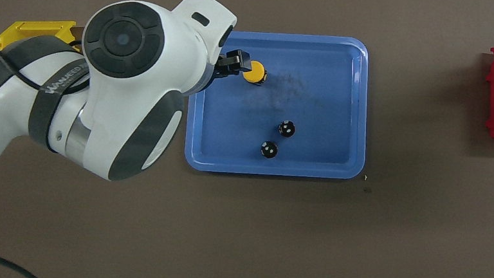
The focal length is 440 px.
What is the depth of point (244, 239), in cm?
81.9
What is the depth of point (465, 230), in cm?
81.9
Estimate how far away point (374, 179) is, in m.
0.838
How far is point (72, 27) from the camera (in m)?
0.827
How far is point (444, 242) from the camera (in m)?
0.820
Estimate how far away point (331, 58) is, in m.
0.855
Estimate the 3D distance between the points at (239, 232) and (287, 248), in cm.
9.4
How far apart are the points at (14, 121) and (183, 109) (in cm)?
15.7
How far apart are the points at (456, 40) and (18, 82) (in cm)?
74.9
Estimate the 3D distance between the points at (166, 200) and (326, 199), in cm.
30.4
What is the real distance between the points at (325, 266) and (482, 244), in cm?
29.3
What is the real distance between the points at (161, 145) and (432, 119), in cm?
57.0
